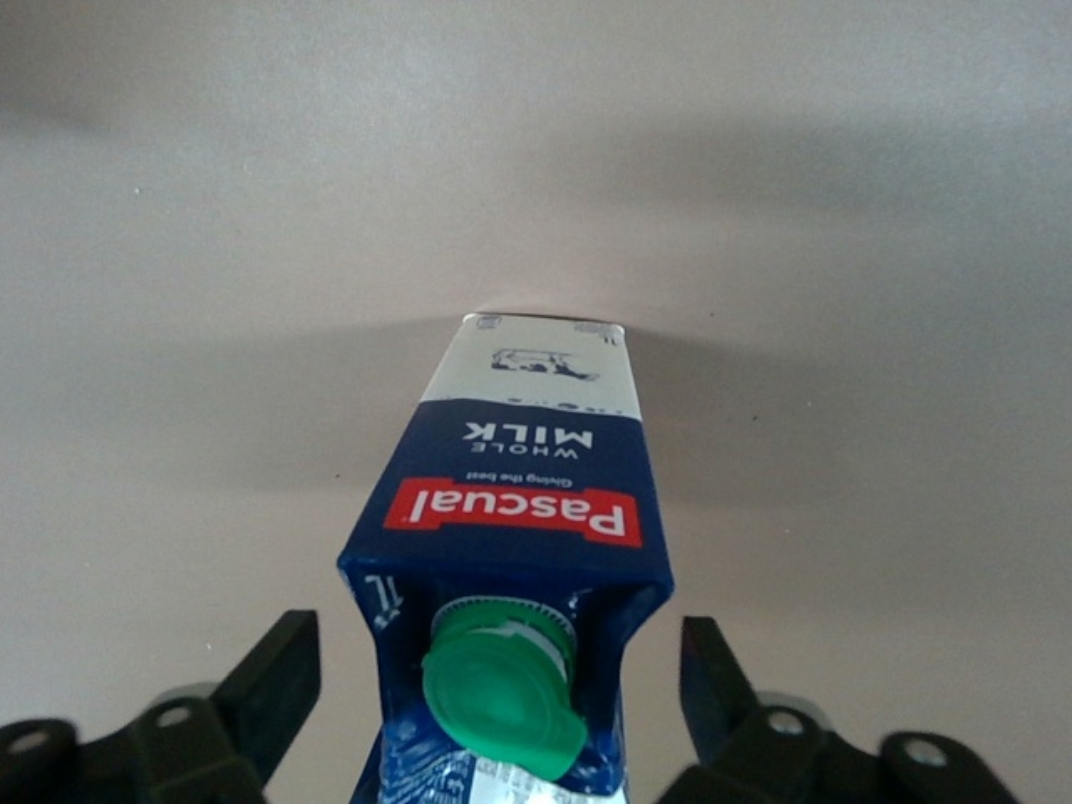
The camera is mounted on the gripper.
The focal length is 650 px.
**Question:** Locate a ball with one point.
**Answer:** I don't see a ball.

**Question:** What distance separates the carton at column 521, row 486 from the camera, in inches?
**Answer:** 6.2 inches.

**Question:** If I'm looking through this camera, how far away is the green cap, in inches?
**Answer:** 4.9 inches.

